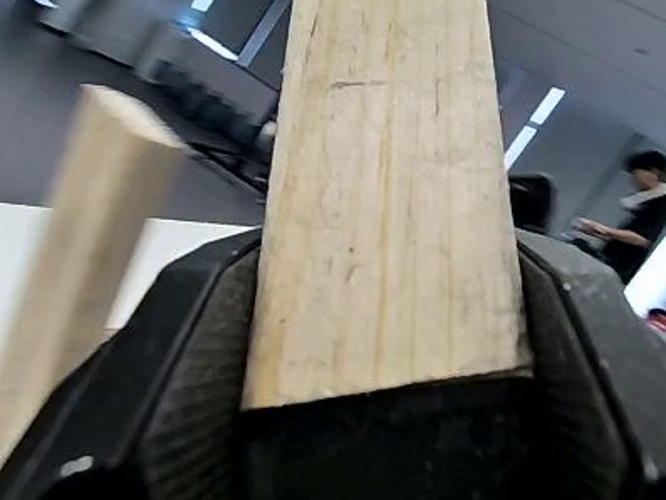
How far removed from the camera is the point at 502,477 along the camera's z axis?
0.222ft

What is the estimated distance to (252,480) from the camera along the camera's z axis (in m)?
0.072

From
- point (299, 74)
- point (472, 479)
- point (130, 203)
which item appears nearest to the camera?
point (472, 479)

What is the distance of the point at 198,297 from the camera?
0.223 feet

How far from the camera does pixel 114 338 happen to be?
0.066m

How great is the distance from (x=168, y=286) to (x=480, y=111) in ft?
0.193

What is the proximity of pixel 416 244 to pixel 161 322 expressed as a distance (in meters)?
0.037

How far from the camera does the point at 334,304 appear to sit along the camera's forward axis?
0.075 metres

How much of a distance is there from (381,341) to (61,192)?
6.17 inches

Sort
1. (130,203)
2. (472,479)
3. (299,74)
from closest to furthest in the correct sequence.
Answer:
(472,479) < (299,74) < (130,203)

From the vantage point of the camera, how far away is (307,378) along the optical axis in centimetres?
7.2

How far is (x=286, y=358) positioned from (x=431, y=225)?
0.096 feet

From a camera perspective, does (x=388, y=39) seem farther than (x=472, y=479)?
Yes

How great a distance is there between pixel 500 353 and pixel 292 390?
0.095 feet

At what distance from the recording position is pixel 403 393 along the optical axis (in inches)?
2.73

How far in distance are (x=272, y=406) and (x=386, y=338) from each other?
0.018 m

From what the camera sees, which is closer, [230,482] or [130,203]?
[230,482]

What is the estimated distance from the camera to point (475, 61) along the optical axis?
93 millimetres

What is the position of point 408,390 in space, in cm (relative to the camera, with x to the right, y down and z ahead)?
(1.0, 1.9, 6.9)

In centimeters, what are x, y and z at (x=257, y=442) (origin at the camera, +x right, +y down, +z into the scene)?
(-1.0, 2.5, 7.2)

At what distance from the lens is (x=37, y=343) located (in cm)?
19.1

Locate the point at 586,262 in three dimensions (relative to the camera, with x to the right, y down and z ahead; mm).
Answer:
(37, 2, 70)

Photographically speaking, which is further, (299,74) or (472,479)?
(299,74)
